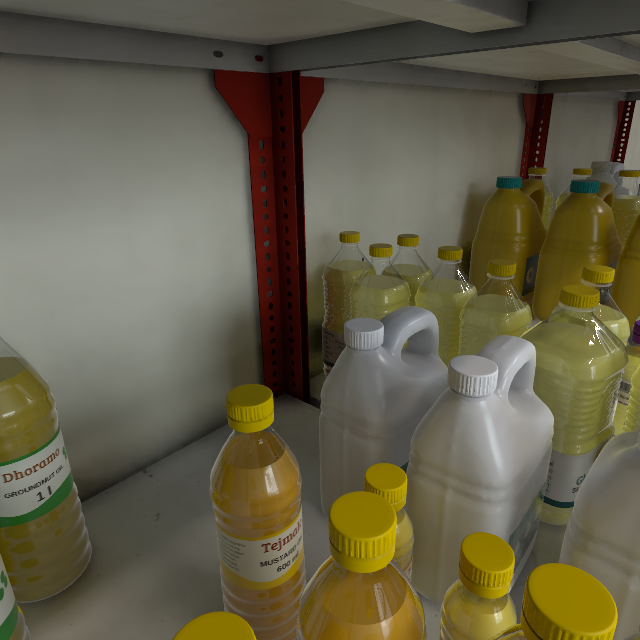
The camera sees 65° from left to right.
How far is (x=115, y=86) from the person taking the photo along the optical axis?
50.3 centimetres

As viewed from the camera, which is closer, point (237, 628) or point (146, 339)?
point (237, 628)

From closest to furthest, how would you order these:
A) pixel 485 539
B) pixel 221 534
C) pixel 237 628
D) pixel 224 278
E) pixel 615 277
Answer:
1. pixel 237 628
2. pixel 485 539
3. pixel 221 534
4. pixel 224 278
5. pixel 615 277

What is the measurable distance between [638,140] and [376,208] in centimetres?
203.4

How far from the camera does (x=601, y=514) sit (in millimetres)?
320

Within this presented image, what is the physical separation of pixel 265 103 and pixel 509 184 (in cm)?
61.0

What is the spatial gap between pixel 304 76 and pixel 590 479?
0.588m

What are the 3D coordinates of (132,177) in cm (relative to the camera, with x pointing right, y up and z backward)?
(-20.3, 15.4, -53.8)

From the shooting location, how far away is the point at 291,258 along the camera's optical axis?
70.0cm

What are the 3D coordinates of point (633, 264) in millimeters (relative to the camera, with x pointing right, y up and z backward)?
(572, 101, -909)

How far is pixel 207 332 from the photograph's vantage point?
66.4 centimetres

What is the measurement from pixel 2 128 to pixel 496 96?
102.5 cm

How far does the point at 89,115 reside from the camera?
19.34 inches

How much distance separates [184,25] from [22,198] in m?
0.228

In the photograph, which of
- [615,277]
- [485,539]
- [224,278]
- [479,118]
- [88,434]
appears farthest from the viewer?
[479,118]

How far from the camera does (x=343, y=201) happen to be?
2.664 ft

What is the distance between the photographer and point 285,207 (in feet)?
2.227

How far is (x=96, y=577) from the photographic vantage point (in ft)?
1.564

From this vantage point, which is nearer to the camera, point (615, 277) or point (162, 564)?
point (162, 564)

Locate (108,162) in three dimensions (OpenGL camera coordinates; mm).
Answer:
(-219, 163, -516)

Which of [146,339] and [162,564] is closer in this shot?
[162,564]

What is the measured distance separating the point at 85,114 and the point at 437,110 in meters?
0.686

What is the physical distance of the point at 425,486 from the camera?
40.5 centimetres
